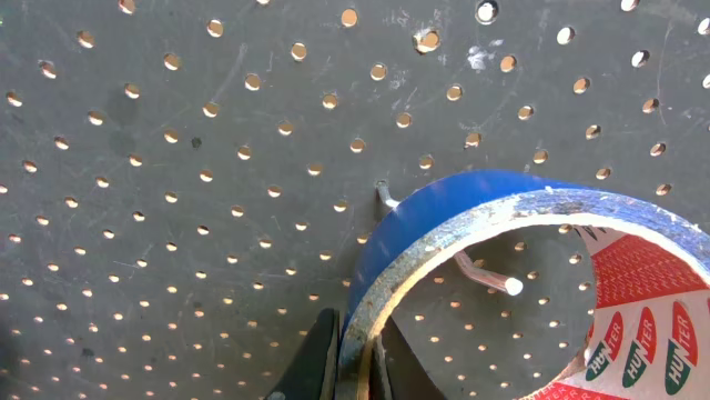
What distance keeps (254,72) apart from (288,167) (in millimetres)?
34

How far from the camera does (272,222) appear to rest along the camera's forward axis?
0.144 meters

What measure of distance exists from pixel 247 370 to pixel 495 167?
0.164m

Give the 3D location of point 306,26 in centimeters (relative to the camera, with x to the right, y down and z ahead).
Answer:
(-1.3, -5.2, 10.6)

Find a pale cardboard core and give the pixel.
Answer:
(630, 317)

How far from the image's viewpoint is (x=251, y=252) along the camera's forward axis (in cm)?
15.2

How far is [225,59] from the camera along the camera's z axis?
4.38 inches

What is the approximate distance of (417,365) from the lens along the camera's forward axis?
7.0cm

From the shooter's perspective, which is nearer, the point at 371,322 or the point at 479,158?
the point at 371,322

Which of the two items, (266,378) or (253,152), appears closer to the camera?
(253,152)

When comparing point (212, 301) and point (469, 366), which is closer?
point (212, 301)

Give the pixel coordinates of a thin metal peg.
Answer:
(487,276)

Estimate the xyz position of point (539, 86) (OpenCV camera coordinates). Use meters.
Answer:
(0.059, -0.037, 0.114)

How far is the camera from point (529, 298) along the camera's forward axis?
165 mm

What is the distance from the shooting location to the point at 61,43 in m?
0.109

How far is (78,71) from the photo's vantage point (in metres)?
0.114

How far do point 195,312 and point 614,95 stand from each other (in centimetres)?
18.9

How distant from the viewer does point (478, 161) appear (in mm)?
128

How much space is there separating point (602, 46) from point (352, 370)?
11.6 centimetres
